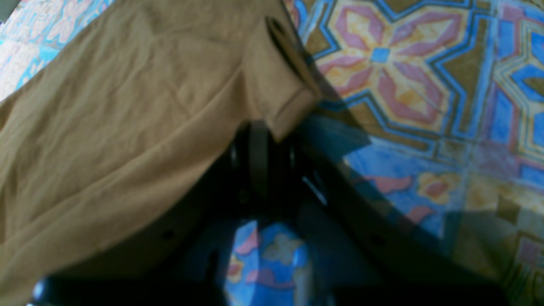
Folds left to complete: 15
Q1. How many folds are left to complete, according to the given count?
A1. 15 folds

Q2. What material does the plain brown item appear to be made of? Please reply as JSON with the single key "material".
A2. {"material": "fabric"}

Q3. Find the depth of the patterned tablecloth at (x=404, y=84).
A3. Roughly 11.7 cm

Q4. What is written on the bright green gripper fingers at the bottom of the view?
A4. The gripper fingers are black rather than bright green, and no writing is visible on them.

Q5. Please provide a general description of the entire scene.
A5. A piece of plain brown fabric lies over a surface covered in a colourful floral and geometric pattern. Dark gripper fingers, out of focus, reach in from the bottom of the view and meet the edge of the fabric.

